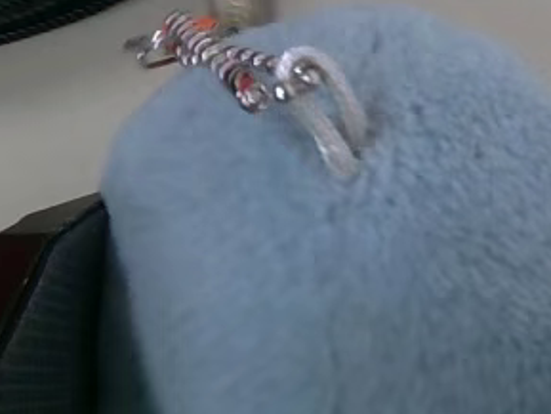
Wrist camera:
[request] Any idea how far the blue-grey plush charm at pixel (353, 336) is from the surface at (283, 224)? Tell me briefly.
[reply] Approximately 1.3 cm.
[request] The surface at (386, 166) from the surface at (163, 226), distance? Tell me briefly.
[reply] It's about 2.5 cm.
[request] At what distance from the camera does the blue-grey plush charm at pixel (353, 336) appear? Tell me briefly.
[reply] 7.3 cm or so.
[request] For this image, determine the depth of the surface at (386, 166). Tell me briefly.
[reply] Depth: 7.7 cm.
[request] How much distance separates the camera from the surface at (283, 224)? Tell me briefly.
[reply] About 7.7 cm.
